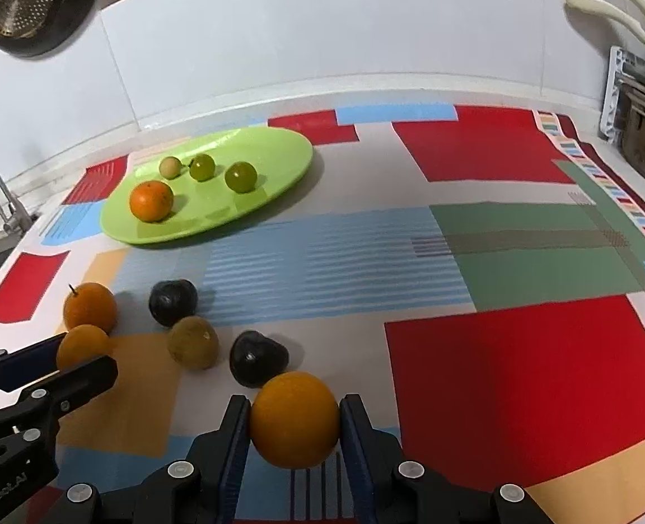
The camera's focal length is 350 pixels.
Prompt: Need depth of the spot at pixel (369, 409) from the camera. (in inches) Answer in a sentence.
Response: The range from the camera to the spot at pixel (369, 409) is 6 in.

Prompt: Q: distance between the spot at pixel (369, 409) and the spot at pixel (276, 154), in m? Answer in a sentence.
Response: The straight-line distance between the spot at pixel (369, 409) and the spot at pixel (276, 154) is 0.27 m.

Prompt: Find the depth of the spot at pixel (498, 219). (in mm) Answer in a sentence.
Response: Measured from the camera, the spot at pixel (498, 219) is 243 mm away.

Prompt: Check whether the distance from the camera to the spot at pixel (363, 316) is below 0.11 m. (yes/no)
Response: no

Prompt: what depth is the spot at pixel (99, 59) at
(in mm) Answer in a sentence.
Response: The spot at pixel (99, 59) appears at a camera distance of 341 mm.

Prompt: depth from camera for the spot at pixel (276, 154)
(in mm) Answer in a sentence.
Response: The camera is separated from the spot at pixel (276, 154) by 340 mm.

